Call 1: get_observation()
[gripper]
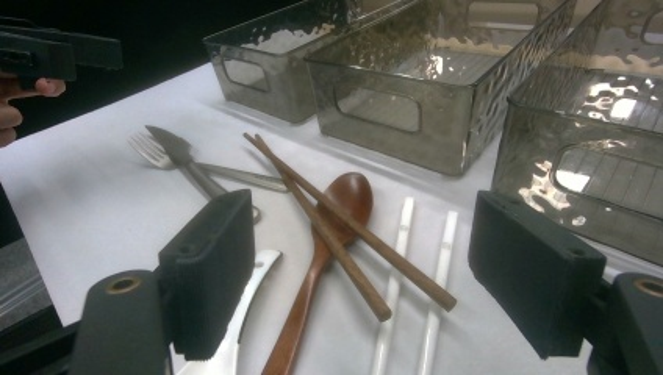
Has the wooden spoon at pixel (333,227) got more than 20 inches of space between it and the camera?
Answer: no
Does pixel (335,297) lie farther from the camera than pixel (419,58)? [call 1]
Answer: no
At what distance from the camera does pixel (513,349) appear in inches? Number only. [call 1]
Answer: 6.5
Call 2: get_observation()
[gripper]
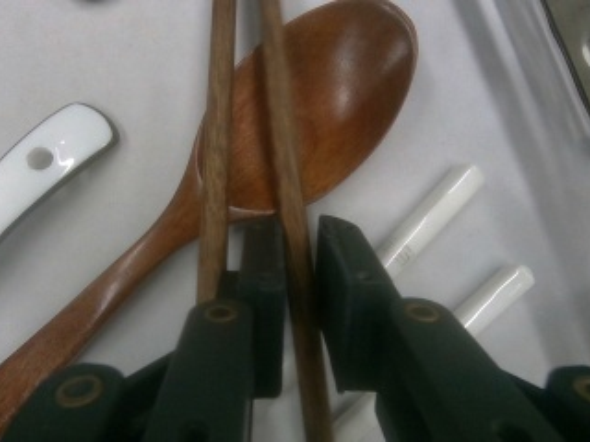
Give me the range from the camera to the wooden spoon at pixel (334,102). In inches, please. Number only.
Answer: 4.0
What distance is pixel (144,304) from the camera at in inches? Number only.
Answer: 4.3
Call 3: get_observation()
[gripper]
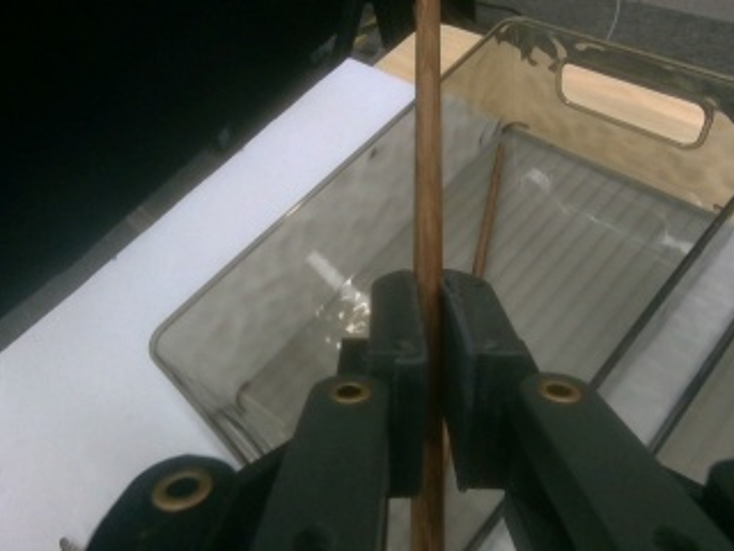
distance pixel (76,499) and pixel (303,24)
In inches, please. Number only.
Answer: 42.2
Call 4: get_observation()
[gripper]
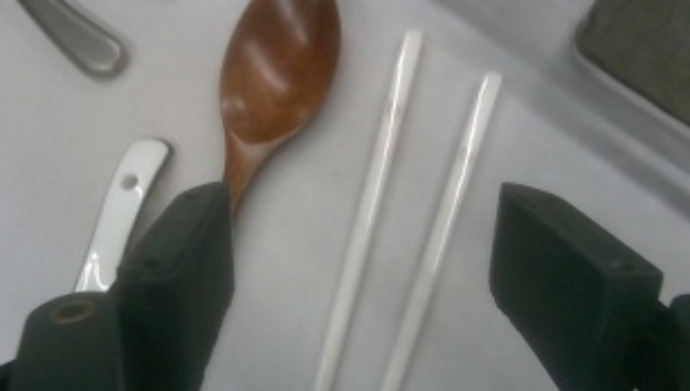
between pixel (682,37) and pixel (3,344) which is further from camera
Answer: pixel (3,344)
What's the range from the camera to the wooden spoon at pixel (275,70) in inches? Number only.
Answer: 6.6
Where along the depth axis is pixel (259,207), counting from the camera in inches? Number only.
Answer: 6.9
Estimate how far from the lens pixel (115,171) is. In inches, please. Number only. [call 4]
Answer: 6.8
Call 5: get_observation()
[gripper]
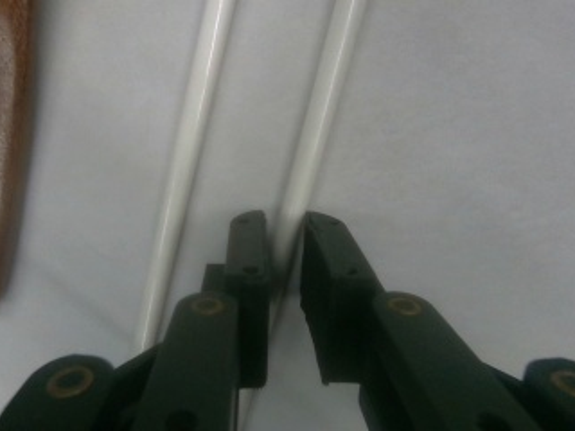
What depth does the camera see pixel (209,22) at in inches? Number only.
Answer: 4.0
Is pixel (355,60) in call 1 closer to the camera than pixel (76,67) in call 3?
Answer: yes
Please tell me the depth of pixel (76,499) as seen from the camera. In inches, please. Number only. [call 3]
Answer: 10.7
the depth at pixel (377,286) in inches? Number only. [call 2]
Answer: 2.7
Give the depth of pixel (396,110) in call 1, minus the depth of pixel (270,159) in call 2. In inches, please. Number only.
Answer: 7.1
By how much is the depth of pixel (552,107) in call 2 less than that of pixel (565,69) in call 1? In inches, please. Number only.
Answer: 5.7
